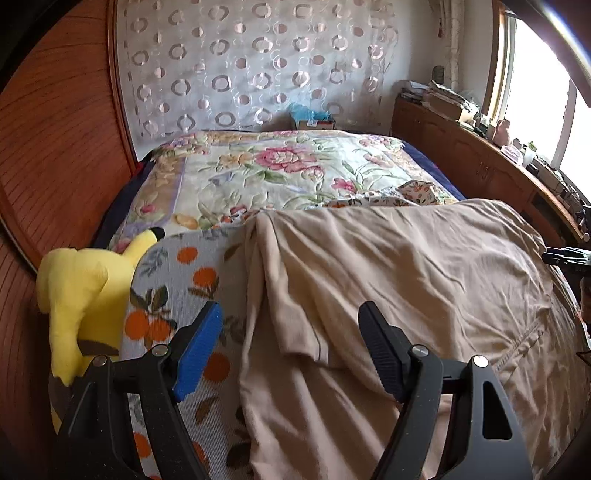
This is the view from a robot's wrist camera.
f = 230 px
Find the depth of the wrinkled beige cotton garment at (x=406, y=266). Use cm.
The depth is 18.1 cm.

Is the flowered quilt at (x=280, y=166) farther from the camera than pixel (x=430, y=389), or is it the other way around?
That would be the flowered quilt at (x=280, y=166).

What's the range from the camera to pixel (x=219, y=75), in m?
I'd estimate 1.251 m.

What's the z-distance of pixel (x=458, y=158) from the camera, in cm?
Pixel (x=458, y=158) sits about 118.3 cm away.

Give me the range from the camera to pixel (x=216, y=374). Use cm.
Close to 12.5 cm.

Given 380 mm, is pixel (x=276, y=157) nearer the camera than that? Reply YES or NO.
NO

